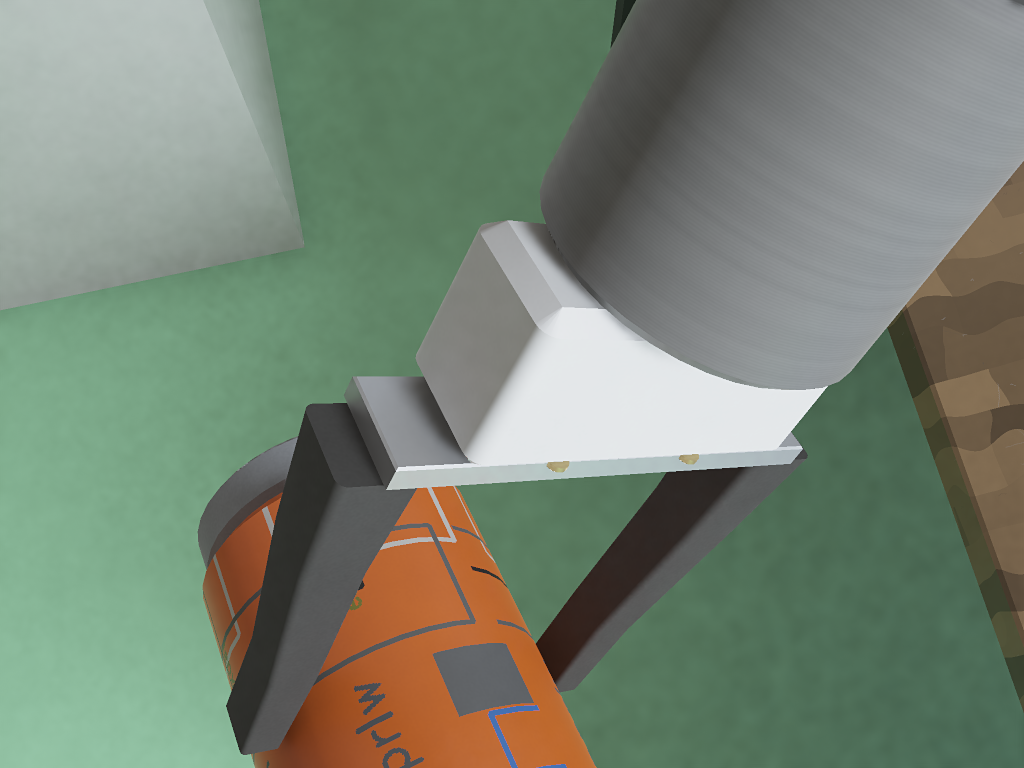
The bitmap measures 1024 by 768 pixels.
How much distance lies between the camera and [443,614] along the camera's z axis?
280mm

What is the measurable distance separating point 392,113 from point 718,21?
1494mm

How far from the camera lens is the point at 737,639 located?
1.38 metres

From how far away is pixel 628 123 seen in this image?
0.18 metres

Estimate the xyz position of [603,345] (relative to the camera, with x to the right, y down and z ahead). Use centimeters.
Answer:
(1.5, -0.6, 19.1)

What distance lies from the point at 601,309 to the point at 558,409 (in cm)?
2.1

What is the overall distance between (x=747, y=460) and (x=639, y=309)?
8.0 cm

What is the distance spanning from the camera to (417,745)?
256 mm

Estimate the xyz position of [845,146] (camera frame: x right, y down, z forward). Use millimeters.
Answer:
(46, -33, 160)

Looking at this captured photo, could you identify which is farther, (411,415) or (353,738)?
(353,738)

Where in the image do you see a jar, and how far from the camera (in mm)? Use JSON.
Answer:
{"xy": [399, 643], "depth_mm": 272}

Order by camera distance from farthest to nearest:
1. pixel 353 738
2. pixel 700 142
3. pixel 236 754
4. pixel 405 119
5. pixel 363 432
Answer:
pixel 405 119 > pixel 236 754 > pixel 353 738 > pixel 363 432 > pixel 700 142

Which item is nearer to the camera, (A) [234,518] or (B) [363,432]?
(B) [363,432]

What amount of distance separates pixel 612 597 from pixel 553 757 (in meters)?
0.05

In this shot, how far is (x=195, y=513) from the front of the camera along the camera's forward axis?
56.25 inches

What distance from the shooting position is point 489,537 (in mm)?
1417

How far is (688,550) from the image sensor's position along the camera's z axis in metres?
0.28

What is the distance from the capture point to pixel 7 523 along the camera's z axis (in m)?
1.43
